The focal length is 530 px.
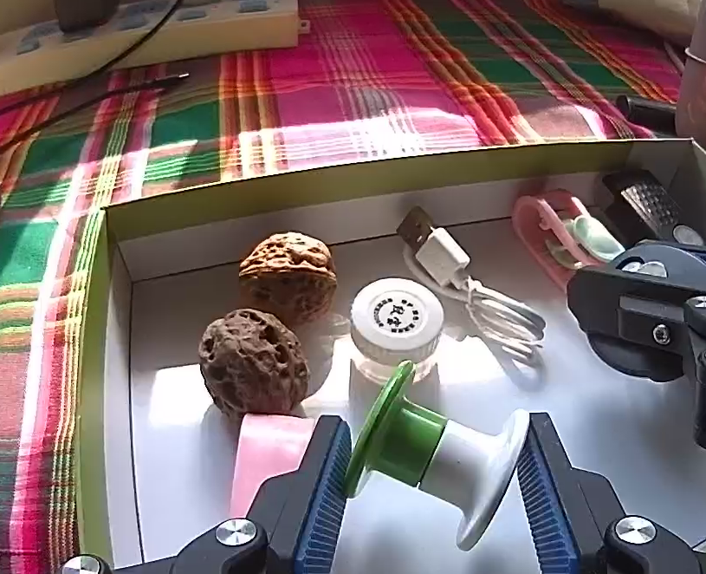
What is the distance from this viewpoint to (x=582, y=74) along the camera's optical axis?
32.8cm

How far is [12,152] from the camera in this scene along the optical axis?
252mm

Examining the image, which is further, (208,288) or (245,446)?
(208,288)

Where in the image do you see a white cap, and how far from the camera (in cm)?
(395, 316), 15.2 cm

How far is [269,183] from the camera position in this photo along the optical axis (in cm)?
17.1

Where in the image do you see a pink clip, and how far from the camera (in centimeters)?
(553, 232), 18.3 centimeters

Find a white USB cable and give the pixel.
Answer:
(476,284)

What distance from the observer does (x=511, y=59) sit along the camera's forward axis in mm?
332

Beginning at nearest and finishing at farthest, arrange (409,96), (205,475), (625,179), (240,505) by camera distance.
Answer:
1. (240,505)
2. (205,475)
3. (625,179)
4. (409,96)

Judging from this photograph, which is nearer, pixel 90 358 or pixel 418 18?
pixel 90 358

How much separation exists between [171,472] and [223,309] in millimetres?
58

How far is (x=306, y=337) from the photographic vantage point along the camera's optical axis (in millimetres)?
169

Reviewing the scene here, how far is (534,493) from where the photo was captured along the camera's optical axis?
0.316 feet

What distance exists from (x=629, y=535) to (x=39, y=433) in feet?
0.539

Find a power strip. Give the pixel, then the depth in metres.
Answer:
(128, 30), 0.304 metres

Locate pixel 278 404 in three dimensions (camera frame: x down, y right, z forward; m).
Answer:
(0.030, -0.020, 0.135)

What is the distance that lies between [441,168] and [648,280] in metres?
0.086

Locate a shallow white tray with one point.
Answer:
[616, 389]

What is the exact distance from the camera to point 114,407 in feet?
0.446

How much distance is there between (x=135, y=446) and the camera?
0.142 m

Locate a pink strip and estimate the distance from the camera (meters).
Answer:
(264, 453), 0.119 meters

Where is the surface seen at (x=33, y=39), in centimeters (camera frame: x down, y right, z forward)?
(-17.8, -24.3, 31.2)

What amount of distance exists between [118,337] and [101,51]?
0.812ft
